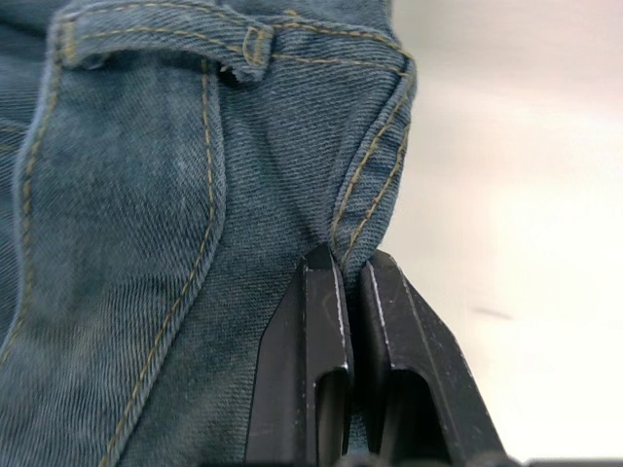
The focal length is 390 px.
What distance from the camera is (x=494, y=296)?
10.5cm

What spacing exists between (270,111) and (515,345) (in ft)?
0.289

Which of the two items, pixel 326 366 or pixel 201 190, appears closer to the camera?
pixel 326 366

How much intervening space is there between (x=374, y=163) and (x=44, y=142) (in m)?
0.078

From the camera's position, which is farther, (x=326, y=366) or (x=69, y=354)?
(x=69, y=354)

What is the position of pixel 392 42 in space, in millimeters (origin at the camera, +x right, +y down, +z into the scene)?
(21, -46, 93)

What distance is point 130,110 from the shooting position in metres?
0.096

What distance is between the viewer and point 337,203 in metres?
0.088

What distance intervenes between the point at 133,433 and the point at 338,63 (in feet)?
0.328

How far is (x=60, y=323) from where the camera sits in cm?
9.5

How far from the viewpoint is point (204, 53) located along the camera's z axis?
9.2cm

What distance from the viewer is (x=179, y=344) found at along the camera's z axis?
9.3 centimetres

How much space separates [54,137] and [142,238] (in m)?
0.032

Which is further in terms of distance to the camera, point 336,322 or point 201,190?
point 201,190

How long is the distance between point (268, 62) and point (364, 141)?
0.102 ft

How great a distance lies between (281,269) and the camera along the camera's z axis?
0.318 feet

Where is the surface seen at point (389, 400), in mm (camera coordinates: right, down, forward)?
(13, 27, 62)

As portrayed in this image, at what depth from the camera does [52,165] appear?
91 millimetres

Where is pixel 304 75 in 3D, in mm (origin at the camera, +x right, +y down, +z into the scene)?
(-1, -38, 94)

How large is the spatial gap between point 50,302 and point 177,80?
6.4cm

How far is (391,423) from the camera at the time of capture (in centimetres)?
6.3
